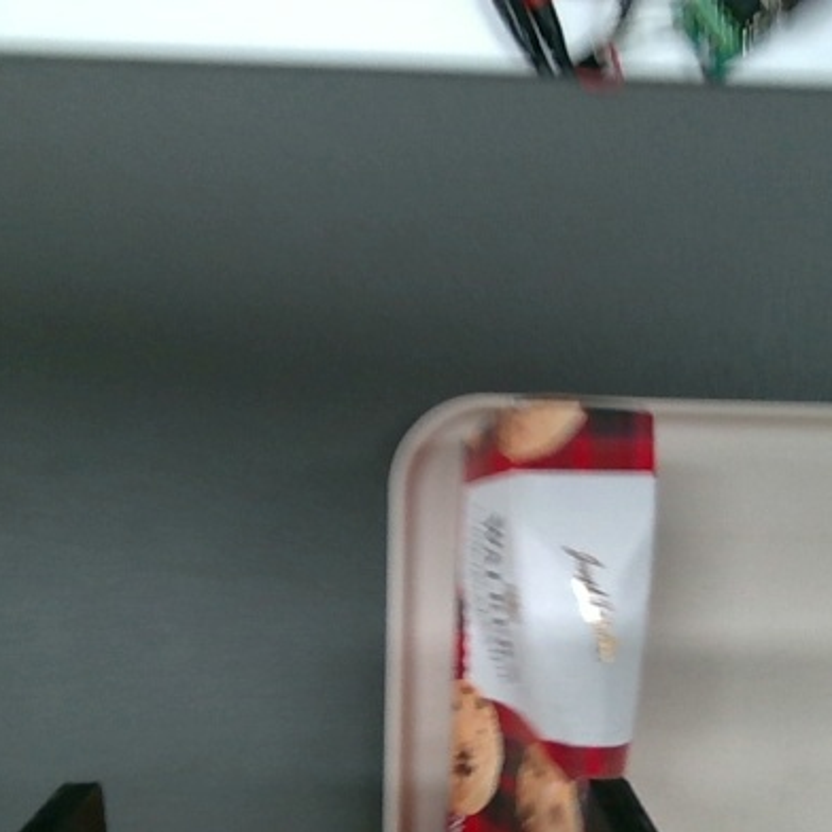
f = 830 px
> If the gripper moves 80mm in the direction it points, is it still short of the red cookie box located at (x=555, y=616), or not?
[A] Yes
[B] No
[B]
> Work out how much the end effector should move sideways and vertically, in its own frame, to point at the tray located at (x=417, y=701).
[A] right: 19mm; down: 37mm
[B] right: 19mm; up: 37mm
[A]
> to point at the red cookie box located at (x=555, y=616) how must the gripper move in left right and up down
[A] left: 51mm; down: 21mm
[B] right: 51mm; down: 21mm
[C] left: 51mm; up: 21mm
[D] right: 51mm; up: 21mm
[D]
